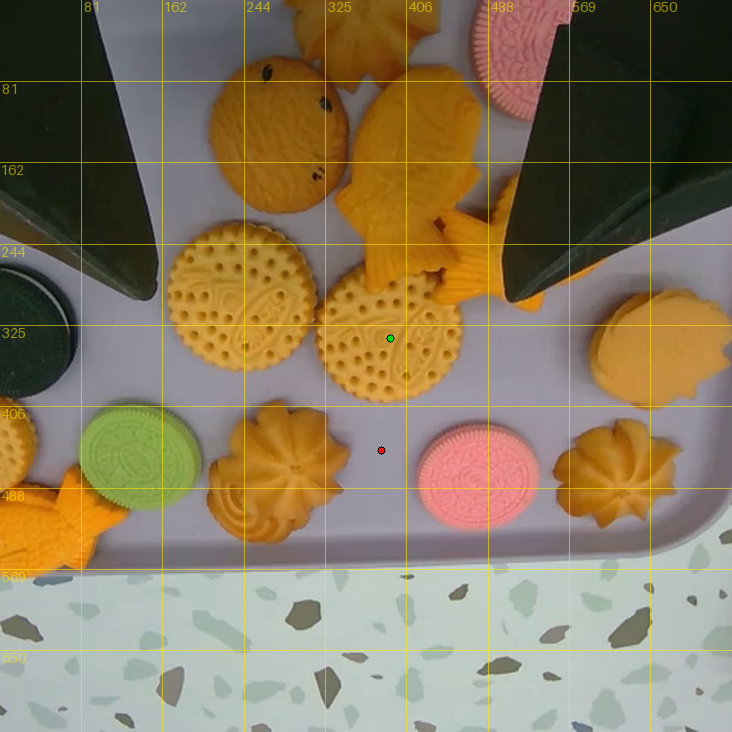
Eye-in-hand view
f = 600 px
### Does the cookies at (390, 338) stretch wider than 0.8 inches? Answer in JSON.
{"result": true}

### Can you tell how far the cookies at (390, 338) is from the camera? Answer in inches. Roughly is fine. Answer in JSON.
{"result_in": 7}

